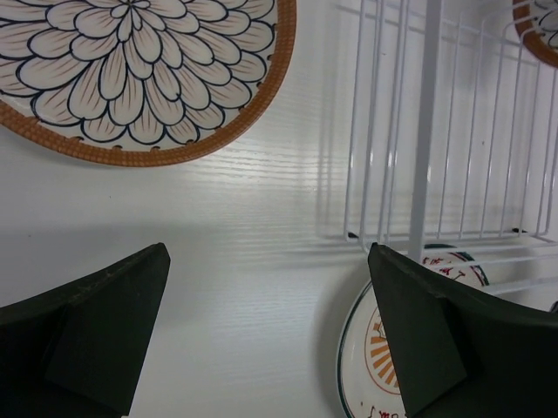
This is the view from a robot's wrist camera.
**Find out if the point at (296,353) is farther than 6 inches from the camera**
yep

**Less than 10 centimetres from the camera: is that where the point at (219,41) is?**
nope

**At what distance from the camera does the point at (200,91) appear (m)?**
approximately 0.232 metres

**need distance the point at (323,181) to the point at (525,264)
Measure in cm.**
approximately 30.5 centimetres

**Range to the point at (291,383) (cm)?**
approximately 29.8 centimetres

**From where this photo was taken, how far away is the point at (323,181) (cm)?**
approximately 29.0 centimetres

